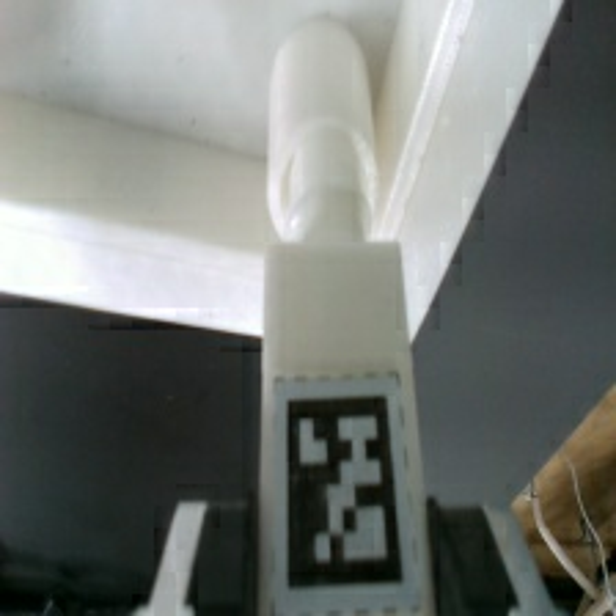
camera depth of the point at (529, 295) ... 202mm
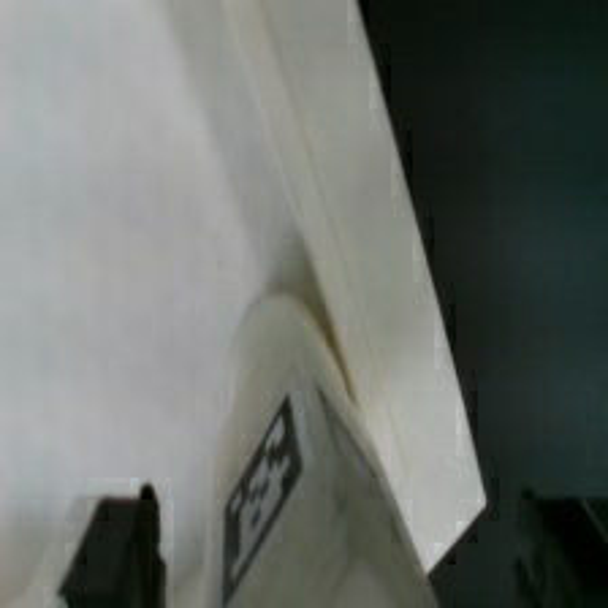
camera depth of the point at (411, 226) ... 116mm
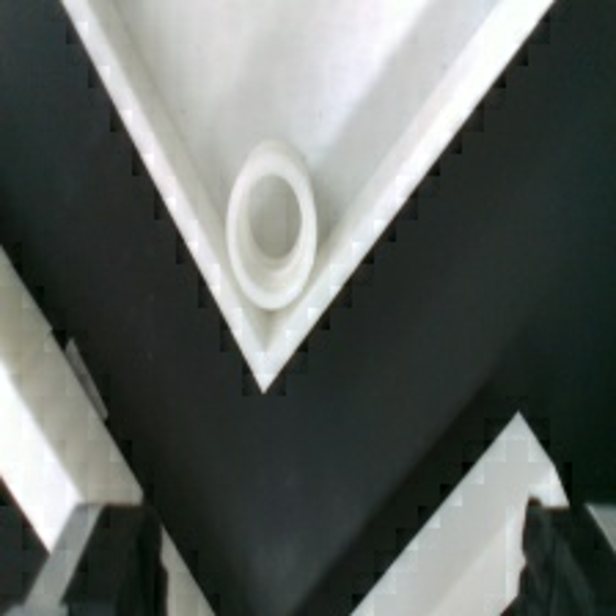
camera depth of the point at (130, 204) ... 180mm
